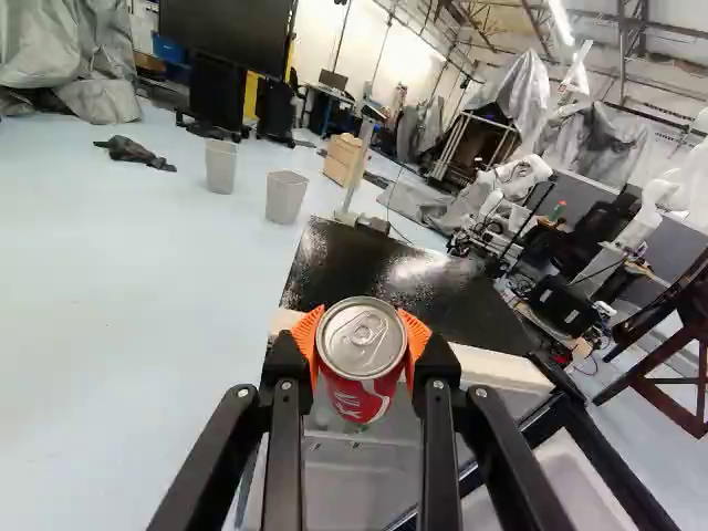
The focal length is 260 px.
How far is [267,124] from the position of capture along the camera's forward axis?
14.442 feet

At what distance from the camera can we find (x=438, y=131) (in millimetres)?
7098

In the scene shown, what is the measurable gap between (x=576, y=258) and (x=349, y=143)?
2790mm

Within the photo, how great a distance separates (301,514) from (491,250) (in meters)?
2.56

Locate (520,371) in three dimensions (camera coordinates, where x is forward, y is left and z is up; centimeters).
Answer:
(40.7, -24.1, -14.7)

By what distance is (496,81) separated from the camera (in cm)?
420.3

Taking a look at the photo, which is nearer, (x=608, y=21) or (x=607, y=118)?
(x=607, y=118)

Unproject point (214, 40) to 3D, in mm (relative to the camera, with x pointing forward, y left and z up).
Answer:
(3043, 1773, 2781)

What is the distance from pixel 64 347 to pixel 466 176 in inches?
231.40

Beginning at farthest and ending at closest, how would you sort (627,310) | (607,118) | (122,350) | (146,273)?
1. (607,118)
2. (627,310)
3. (146,273)
4. (122,350)

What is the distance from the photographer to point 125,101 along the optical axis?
3030 millimetres

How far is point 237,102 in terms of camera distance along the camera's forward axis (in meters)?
3.55

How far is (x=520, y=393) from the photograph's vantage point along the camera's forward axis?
408 millimetres

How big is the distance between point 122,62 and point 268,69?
1.61 metres

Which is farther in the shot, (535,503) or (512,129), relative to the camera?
(512,129)

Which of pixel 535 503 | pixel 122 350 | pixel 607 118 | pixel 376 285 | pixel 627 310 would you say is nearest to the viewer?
pixel 535 503

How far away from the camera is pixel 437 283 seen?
57.6 cm

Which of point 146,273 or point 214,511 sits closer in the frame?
point 214,511

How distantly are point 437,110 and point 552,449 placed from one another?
8.37 m

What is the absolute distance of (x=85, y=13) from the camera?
91.04 inches

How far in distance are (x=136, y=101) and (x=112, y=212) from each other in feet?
8.73

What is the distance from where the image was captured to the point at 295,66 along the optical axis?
582.3cm

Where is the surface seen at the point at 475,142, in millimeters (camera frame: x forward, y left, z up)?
(4875, -2044, 2483)
